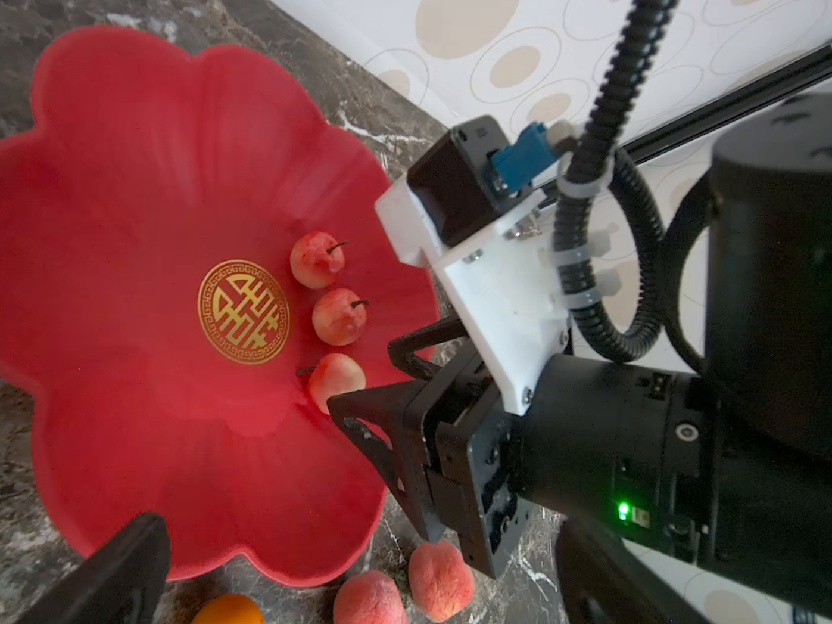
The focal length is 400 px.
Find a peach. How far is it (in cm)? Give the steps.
Position in the image: (372, 622)
Edges: (333, 618), (408, 618)
Size in the image = 408 - 333 = 75 px
Physical size ~ 4.0 cm
Distance = focal length * physical size / size in the image = 400 * 4.0 / 75 = 21.3 cm
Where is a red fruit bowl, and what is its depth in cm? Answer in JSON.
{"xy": [114, 229], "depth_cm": 19.0}
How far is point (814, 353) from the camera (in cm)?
8.2
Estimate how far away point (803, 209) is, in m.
0.074
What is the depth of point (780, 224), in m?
0.078
